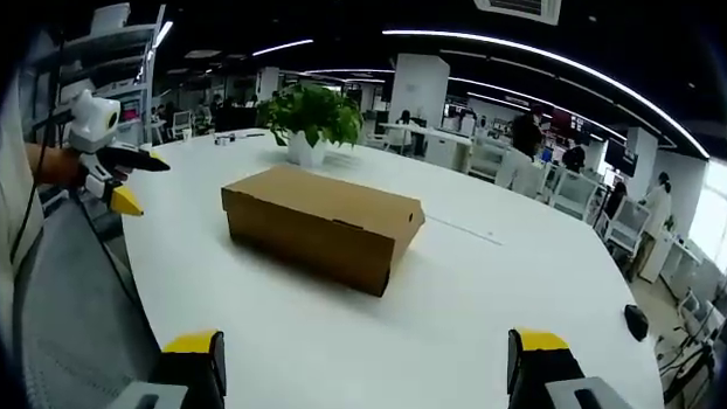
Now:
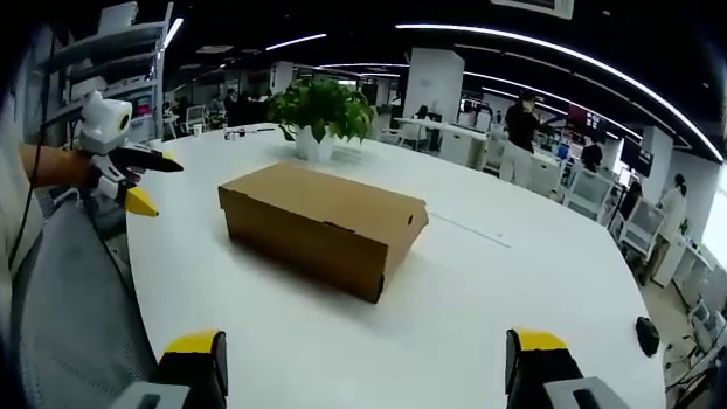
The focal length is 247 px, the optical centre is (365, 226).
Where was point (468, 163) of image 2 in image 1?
[453, 166]
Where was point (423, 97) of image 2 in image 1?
[408, 102]
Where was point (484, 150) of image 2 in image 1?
[469, 154]
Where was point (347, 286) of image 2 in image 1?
[352, 282]
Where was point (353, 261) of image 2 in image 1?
[359, 256]
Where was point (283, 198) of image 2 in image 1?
[287, 198]
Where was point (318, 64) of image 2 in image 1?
[303, 70]
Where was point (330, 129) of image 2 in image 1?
[323, 134]
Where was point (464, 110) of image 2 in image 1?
[448, 115]
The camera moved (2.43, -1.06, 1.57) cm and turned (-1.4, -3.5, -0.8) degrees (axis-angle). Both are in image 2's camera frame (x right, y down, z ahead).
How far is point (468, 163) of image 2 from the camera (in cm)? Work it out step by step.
Match in image 1: (453, 166)
Lens distortion: too large to triangulate
Depth ≈ 300.2 cm
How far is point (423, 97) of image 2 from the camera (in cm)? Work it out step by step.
Match in image 1: (408, 102)
Lens distortion: too large to triangulate
Depth ≈ 517.3 cm
